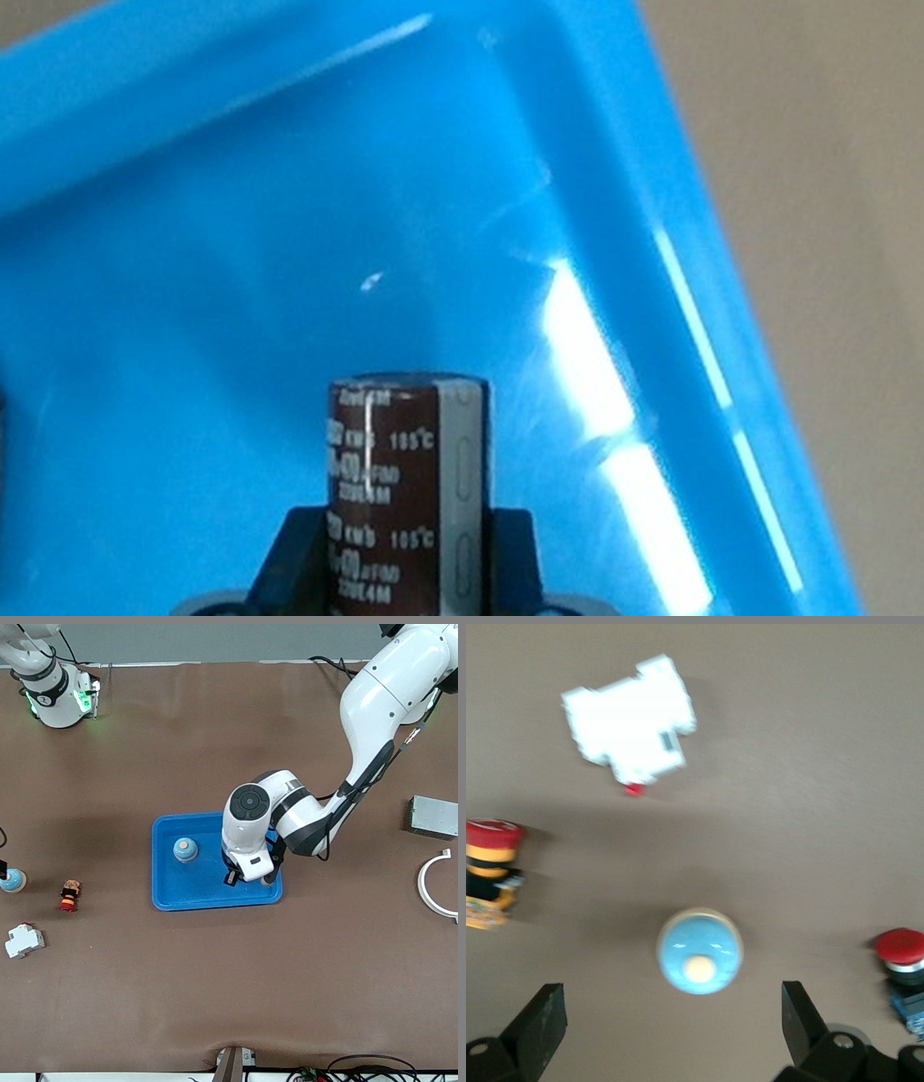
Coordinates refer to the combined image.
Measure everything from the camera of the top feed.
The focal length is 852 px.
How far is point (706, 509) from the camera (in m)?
0.194
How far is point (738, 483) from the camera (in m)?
0.174
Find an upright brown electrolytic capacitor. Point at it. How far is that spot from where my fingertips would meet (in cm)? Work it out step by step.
Where the fingertips would meet: at (406, 589), depth ≈ 16.4 cm
Upright brown electrolytic capacitor: at (406, 511), depth ≈ 14.2 cm
Forward = object depth - fingertip depth = 14.2 - 16.4 = -2.2 cm
Right of the fingertips ≈ 0.1 cm
Down from the fingertips ≈ -2.1 cm
Total distance = √(forward² + right² + down²) = √((-2.2)² + 0.1² + (-2.1)²) = 3.0 cm
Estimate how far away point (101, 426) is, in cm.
18.7
